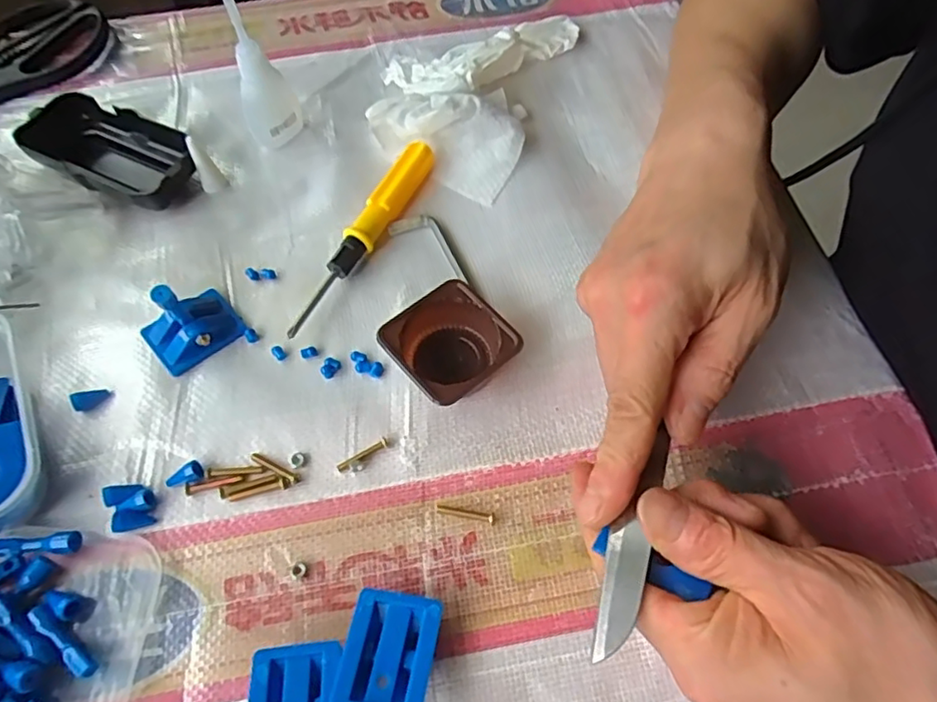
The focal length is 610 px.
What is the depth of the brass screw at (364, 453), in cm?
28.8
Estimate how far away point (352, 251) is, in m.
0.335
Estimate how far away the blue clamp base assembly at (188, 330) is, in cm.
31.6
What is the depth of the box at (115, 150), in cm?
37.2
